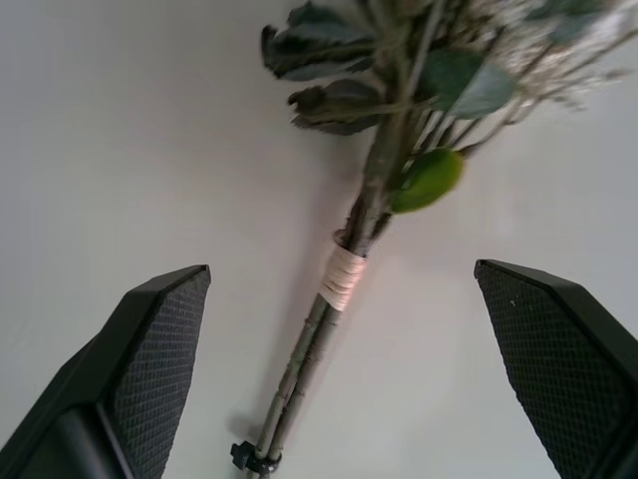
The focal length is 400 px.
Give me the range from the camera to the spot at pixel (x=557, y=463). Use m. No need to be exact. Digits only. 0.07
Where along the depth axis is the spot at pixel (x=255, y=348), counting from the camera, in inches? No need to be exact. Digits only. 6
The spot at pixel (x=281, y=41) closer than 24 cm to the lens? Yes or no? Yes.
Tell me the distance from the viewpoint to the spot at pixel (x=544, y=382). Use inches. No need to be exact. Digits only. 3
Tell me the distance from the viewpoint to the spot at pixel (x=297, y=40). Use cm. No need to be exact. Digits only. 11
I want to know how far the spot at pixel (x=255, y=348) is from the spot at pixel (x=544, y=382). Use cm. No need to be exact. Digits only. 11
